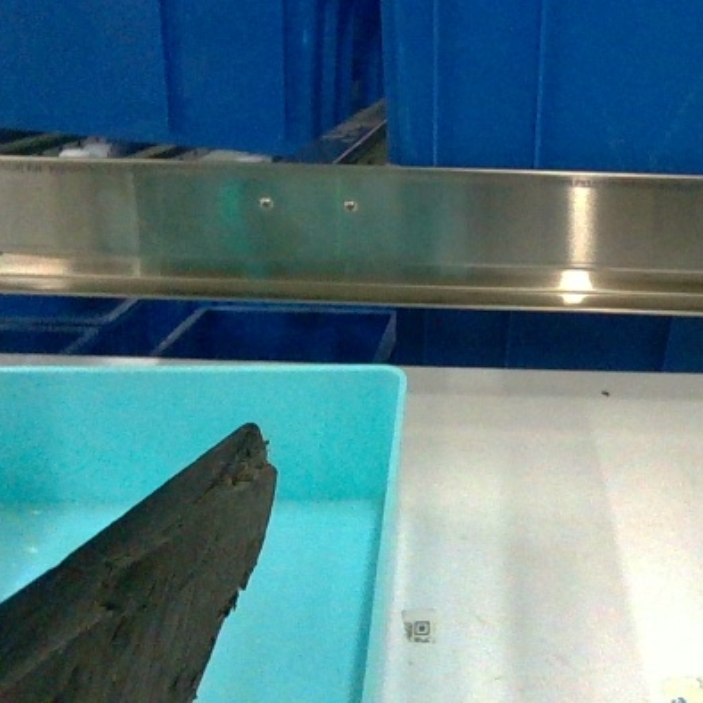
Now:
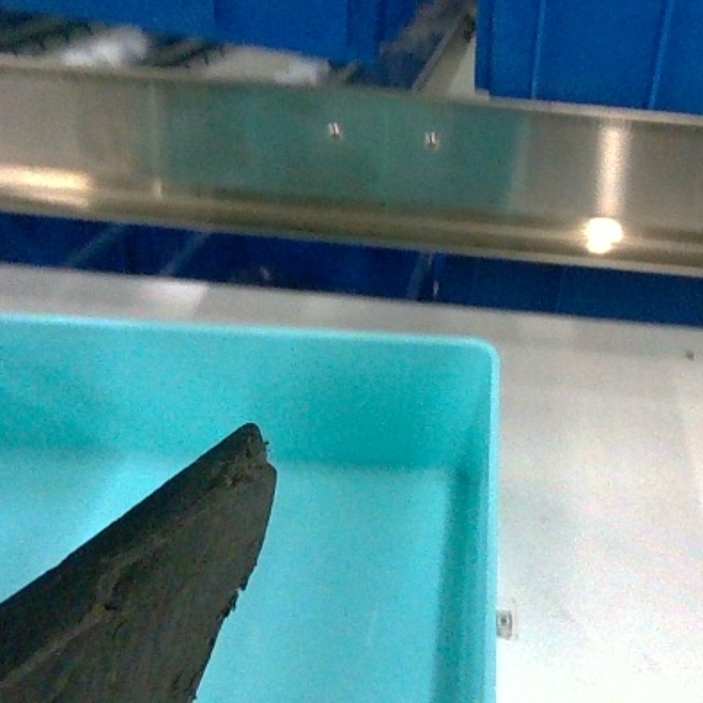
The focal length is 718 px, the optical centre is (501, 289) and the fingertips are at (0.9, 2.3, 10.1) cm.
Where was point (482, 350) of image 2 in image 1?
[392, 373]
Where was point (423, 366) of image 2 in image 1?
[340, 393]
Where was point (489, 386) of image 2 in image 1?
[395, 406]
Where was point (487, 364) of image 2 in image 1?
[395, 386]
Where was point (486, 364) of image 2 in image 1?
[394, 386]
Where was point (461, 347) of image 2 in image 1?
[373, 371]
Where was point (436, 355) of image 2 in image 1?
[350, 381]
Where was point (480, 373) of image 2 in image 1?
[388, 395]
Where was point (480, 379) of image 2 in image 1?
[388, 400]
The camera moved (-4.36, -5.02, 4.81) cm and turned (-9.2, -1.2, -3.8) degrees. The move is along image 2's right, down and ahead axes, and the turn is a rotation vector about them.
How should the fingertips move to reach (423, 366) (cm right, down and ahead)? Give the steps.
In image 1: (340, 393)
Lens distortion: small
Corrected for the turn = (340, 393) rotated by (9.2, 1.2, 3.8) degrees = (354, 267)
Parallax in y = 267 - 366 = -99 px
Pixels from centre = 267 - 289 = -22 px
Depth = (focal length · move down - pixels from centre · move ahead) / parallax = (718 · (-5.02) - (-22) · 4.81) / (-99) = (-3604.36 - (-105.82)) / (-99) = -3498.54 / (-99) = 35.3 cm
Right of the camera = (x - centre x) · depth / focal length = (423 - 501) · 35.3 / 718 = -3.8 cm
Down from the camera = (y - centre y) · depth / focal length = (366 - 289) · 35.3 / 718 = 3.8 cm
Offset = (right, down, depth) - fingertips = (-3.8, 3.8, 35.3) - (0.9, 2.3, 10.1) = (-4.7, 1.5, 25.2) cm
If I closed now, would that point be between the fingertips? no
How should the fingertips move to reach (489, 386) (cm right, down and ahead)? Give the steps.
In image 1: (395, 406)
Lens distortion: small
Corrected for the turn = (395, 406) rotated by (9.2, 1.2, 3.8) degrees = (408, 283)
Parallax in y = 283 - 386 = -103 px
Pixels from centre = 283 - 289 = -6 px
Depth = (focal length · move down - pixels from centre · move ahead) / parallax = (718 · (-5.02) - (-6) · 4.81) / (-103) = (-3604.36 - (-28.86)) / (-103) = -3575.5 / (-103) = 34.7 cm
Right of the camera = (x - centre x) · depth / focal length = (489 - 501) · 34.7 / 718 = -0.6 cm
Down from the camera = (y - centre y) · depth / focal length = (386 - 289) · 34.7 / 718 = 4.7 cm
Offset = (right, down, depth) - fingertips = (-0.6, 4.7, 34.7) - (0.9, 2.3, 10.1) = (-1.5, 2.4, 24.6) cm
If I closed now, would that point be between the fingertips? no
